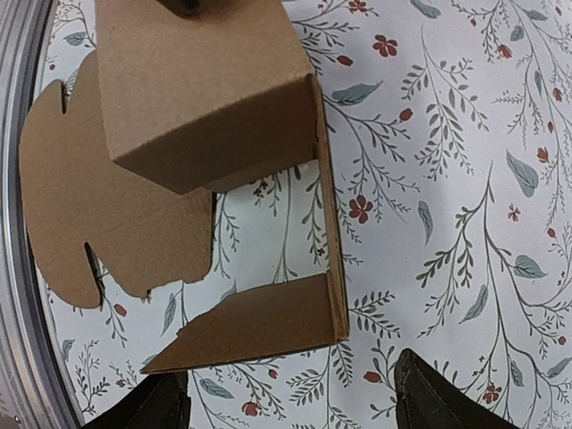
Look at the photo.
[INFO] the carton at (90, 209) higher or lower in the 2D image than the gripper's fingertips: Higher.
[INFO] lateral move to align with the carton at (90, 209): 134 mm left.
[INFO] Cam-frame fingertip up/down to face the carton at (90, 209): Up.
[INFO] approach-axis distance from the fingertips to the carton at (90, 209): 101 mm.
